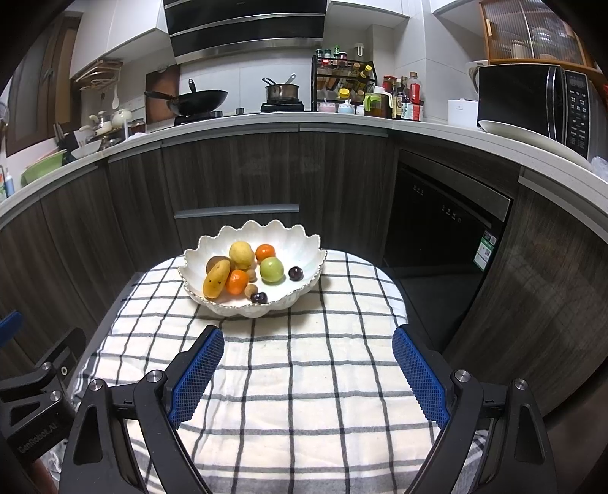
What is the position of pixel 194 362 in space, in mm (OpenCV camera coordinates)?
(-45, 40, 79)

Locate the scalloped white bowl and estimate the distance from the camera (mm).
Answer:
(304, 243), 510 mm

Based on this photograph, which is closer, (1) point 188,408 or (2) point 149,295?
(1) point 188,408

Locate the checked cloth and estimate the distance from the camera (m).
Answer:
(304, 380), 0.297 m

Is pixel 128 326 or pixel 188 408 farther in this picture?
pixel 128 326

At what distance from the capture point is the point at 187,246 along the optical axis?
105.3 cm

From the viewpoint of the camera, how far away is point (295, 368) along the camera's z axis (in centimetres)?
31.4

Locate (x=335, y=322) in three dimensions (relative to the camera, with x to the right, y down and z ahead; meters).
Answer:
(0.048, 0.103, 0.390)

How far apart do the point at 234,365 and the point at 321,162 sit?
80.8 cm

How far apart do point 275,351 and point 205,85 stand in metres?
1.548

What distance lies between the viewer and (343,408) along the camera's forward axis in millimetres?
258

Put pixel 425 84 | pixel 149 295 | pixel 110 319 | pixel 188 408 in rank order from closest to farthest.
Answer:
pixel 188 408 → pixel 149 295 → pixel 425 84 → pixel 110 319

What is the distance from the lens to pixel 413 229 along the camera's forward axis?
2.577ft

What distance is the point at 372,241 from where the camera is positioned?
109.2 cm

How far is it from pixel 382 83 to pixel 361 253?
0.978m

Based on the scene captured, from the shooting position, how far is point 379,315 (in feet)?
1.307

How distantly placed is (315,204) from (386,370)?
2.597ft

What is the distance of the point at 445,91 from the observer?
696 mm

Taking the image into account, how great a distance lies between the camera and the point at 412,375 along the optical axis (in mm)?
86
